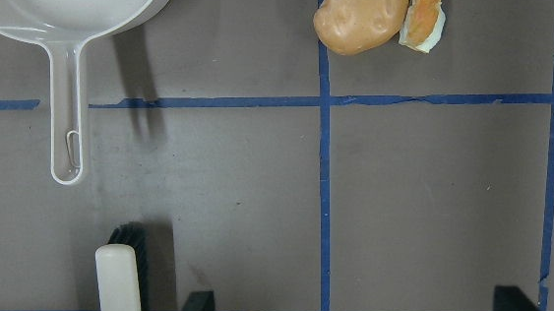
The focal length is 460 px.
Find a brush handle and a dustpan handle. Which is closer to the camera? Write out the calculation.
Brush handle: at (116, 270), depth ≈ 44.8 cm
Dustpan handle: at (69, 97), depth ≈ 40.5 cm
Compare the depths: 40.5 < 44.8
Closer to the camera: dustpan handle
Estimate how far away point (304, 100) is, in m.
0.476
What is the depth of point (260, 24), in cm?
46.6
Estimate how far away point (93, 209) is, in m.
0.499
